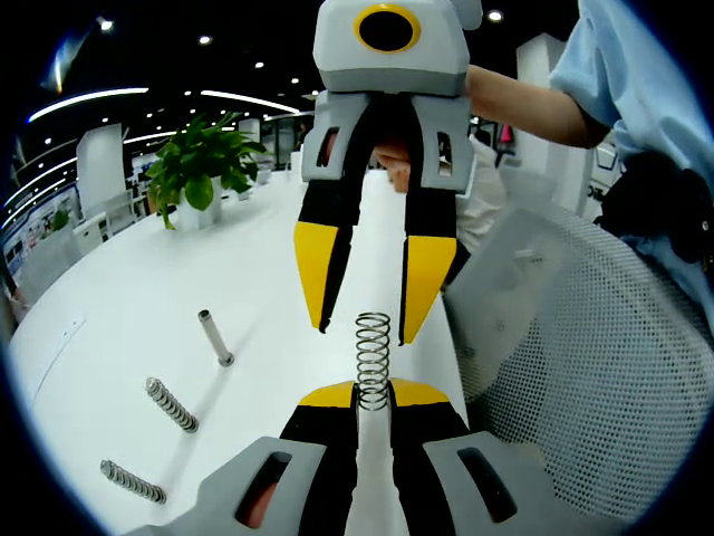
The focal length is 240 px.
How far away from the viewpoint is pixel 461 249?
2.877 feet

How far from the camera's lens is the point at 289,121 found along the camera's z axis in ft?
15.22

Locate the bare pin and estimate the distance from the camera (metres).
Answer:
(213, 336), 0.167 metres

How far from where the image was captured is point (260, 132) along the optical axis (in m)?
4.66

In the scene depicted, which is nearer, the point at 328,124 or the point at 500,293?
the point at 328,124

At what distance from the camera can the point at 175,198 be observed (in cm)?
43.4

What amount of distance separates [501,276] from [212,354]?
12.15 inches

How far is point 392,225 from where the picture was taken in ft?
1.74

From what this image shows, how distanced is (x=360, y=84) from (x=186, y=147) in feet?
1.73

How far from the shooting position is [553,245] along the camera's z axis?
0.561 ft

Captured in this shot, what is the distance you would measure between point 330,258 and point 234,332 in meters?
0.19

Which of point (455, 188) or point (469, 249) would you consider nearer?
point (455, 188)

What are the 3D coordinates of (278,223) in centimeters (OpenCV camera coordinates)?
(-20.9, -11.3, 52.6)

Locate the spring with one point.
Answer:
(374, 355)

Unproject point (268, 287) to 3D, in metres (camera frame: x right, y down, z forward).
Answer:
(-0.133, 0.021, 0.300)

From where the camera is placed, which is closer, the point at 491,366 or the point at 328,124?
the point at 328,124

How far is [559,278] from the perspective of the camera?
16.0 cm

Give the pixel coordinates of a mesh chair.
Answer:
(558, 336)

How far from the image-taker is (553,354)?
142mm

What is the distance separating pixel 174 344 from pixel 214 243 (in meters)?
0.29
